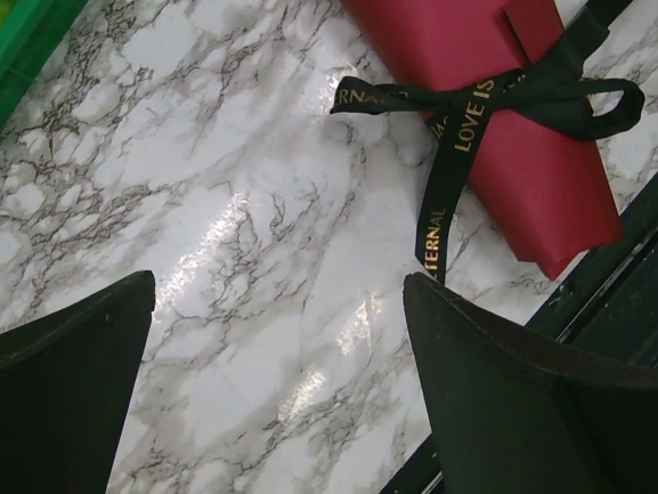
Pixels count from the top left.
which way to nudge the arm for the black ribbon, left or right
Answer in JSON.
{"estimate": "right"}
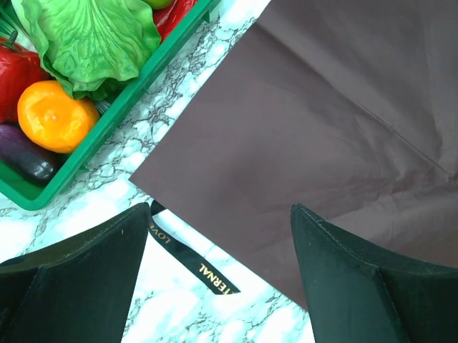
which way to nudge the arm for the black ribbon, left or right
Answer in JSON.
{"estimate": "left"}
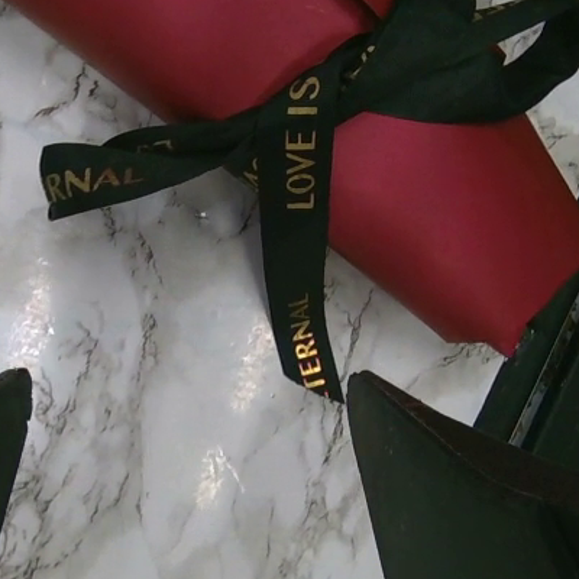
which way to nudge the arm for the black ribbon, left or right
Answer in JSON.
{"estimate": "right"}
